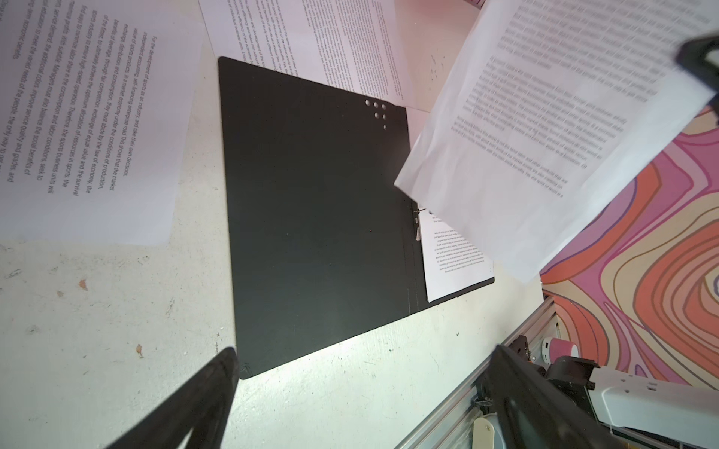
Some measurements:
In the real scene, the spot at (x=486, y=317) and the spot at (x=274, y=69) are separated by 53.1 cm, point to point.
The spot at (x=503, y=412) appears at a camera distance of 8.6 cm.
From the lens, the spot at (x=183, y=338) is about 22.2 cm away.
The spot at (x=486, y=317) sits 49.8 cm from the camera.
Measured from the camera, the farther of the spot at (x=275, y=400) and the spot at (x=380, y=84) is the spot at (x=380, y=84).
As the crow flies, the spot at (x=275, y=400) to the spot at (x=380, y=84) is 41.0 cm.
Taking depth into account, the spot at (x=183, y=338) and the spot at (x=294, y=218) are 14.5 cm apart.
